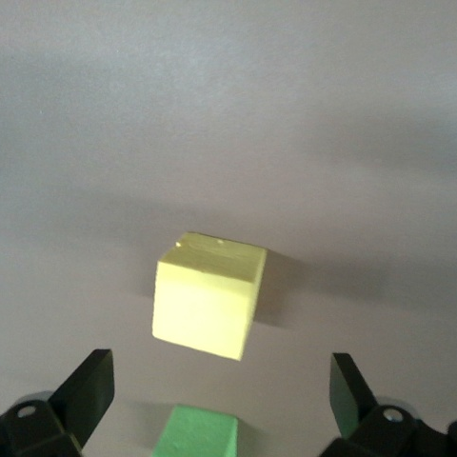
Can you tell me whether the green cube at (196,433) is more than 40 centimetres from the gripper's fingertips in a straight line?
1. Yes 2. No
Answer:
2.
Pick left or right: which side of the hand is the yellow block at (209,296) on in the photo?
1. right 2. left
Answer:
2.
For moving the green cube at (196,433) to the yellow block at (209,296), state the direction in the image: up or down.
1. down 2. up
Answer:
2.
